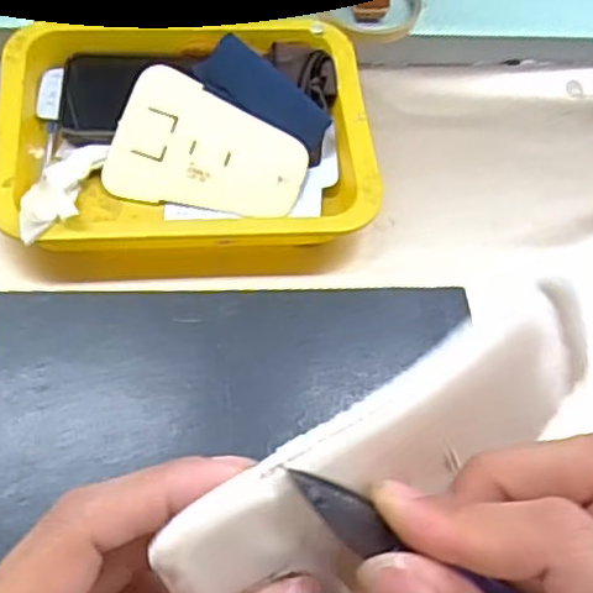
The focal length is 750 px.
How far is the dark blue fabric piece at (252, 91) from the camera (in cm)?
54.4
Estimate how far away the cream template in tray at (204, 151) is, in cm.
53.1
